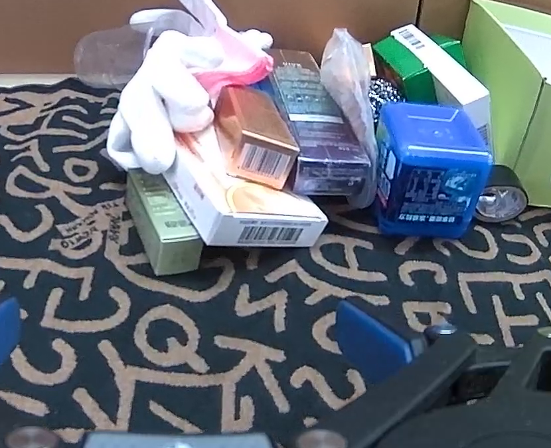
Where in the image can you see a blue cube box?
column 433, row 169

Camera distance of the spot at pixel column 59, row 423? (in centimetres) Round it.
17

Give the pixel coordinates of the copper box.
column 257, row 140

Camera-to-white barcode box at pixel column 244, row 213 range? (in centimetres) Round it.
22

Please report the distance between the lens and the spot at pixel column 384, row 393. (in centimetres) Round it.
8

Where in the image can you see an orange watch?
not in frame

